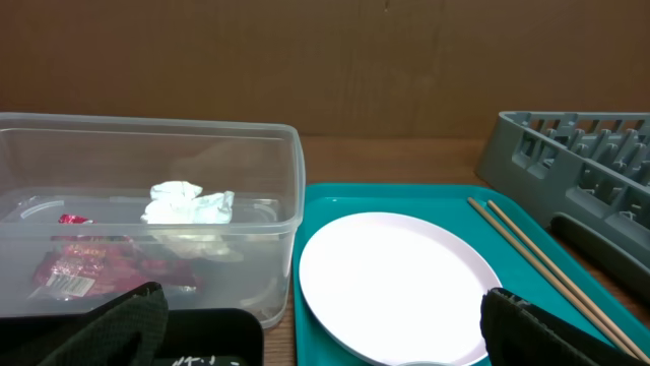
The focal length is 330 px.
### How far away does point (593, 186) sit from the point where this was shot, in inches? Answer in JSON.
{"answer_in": 15.0}

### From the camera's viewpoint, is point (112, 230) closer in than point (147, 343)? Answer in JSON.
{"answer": false}

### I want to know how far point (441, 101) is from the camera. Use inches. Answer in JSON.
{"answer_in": 24.9}

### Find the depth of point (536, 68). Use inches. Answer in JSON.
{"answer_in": 24.8}

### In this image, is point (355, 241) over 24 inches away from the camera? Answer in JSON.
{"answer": false}

